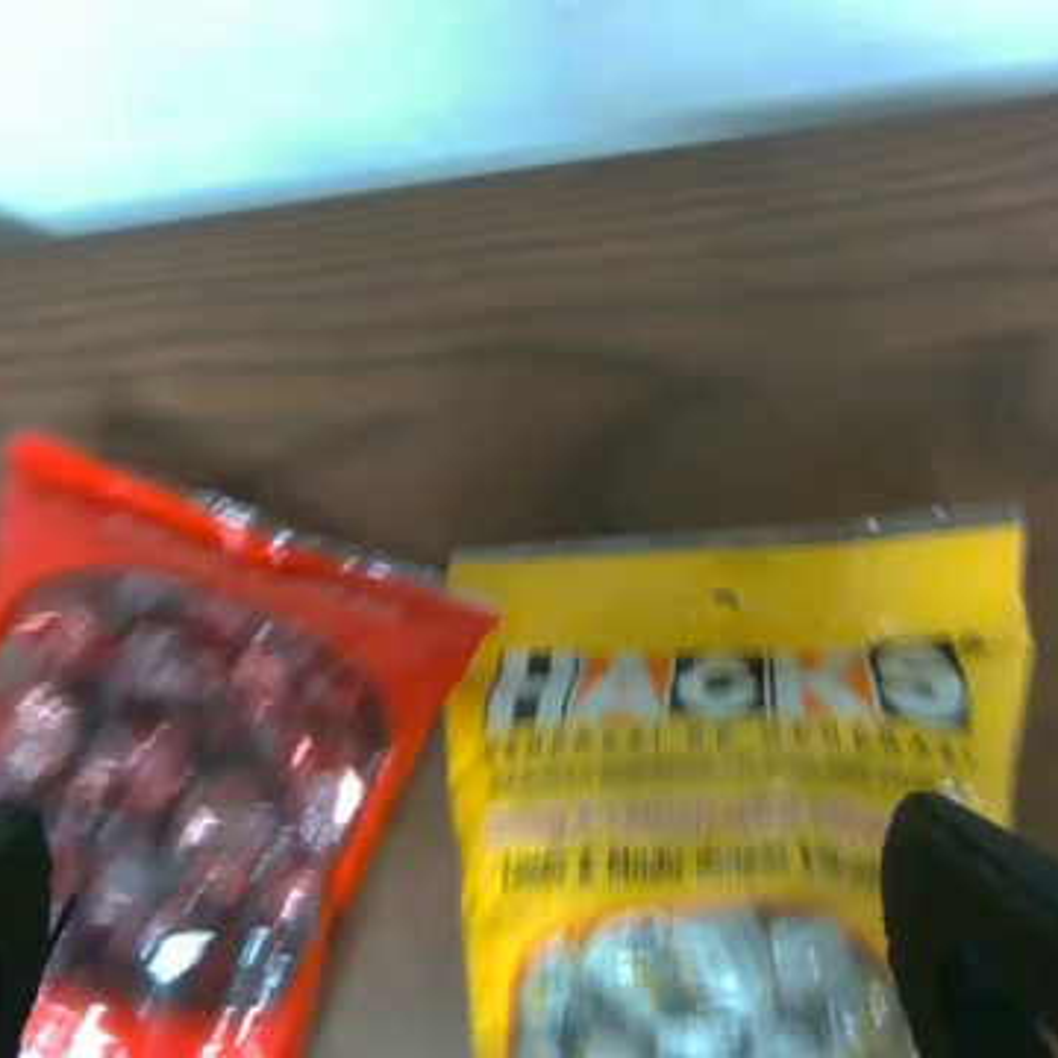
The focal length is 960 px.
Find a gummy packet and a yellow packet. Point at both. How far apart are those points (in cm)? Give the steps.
Gummy packet: pixel (210, 662), depth ≈ 18.5 cm
Yellow packet: pixel (727, 689), depth ≈ 17.9 cm
Offset in the image plane ≈ 9.8 cm
Depth offset = 18.5 - 17.9 = 0.6 cm
Distance = √(offset in the image plane² + depth offset²) = √(9.8² + 0.6²) = 9.8 cm
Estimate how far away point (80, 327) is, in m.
0.245
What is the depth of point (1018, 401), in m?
0.214
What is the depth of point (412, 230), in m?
0.244
